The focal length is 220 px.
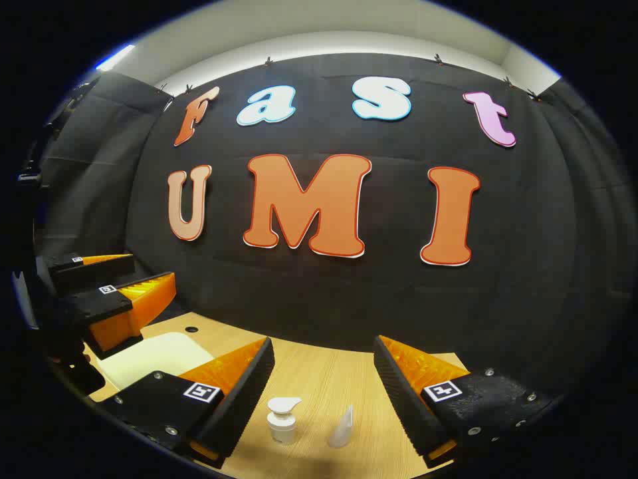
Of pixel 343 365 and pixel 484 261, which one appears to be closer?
pixel 484 261

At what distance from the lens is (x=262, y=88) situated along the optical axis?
1.978ft

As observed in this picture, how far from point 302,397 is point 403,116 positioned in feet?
2.97

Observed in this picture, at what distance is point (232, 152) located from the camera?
627mm

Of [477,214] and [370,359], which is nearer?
[477,214]

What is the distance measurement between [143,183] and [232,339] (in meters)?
0.91

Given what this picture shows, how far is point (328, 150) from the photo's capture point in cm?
55.2

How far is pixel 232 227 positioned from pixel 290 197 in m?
0.22

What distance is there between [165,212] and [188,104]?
1.995 ft

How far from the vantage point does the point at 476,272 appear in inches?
19.61

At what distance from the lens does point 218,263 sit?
66.7 centimetres

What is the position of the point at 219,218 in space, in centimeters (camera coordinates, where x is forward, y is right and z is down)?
(64.4, -32.4, -7.9)

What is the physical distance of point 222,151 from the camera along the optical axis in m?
0.64

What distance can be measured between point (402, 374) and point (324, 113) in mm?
698

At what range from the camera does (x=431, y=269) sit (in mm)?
524

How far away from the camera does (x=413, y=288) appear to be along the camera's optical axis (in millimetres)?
542

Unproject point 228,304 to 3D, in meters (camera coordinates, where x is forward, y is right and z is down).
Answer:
(0.693, -0.329, 0.263)

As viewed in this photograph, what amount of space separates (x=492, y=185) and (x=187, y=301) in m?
1.20

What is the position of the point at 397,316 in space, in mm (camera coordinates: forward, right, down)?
(567, 234, 257)

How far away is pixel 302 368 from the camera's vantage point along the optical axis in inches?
20.43

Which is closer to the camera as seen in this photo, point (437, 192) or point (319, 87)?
point (437, 192)
